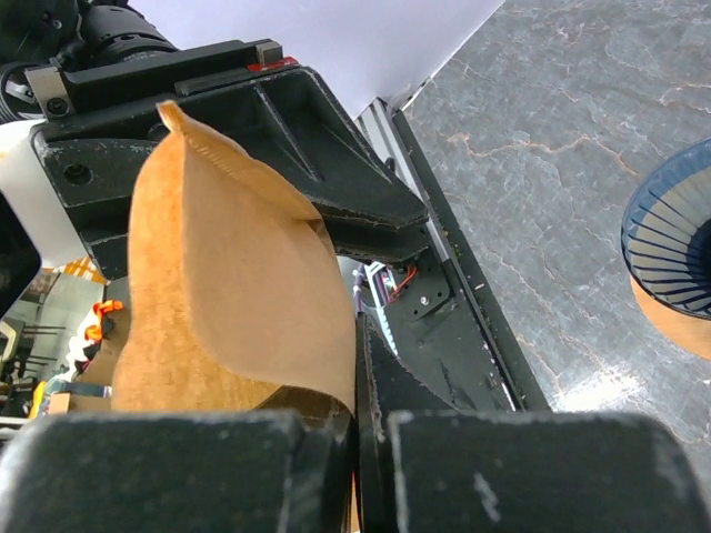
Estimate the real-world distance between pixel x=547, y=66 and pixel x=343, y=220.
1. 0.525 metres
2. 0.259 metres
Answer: 1. 0.525 metres
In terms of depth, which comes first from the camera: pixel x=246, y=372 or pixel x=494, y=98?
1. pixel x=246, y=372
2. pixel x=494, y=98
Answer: 1. pixel x=246, y=372
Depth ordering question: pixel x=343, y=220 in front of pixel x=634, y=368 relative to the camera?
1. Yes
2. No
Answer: 1. Yes
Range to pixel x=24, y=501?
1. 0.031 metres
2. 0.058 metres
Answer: 1. 0.031 metres
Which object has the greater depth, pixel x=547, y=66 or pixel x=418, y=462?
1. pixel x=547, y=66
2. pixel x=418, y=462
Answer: 1. pixel x=547, y=66
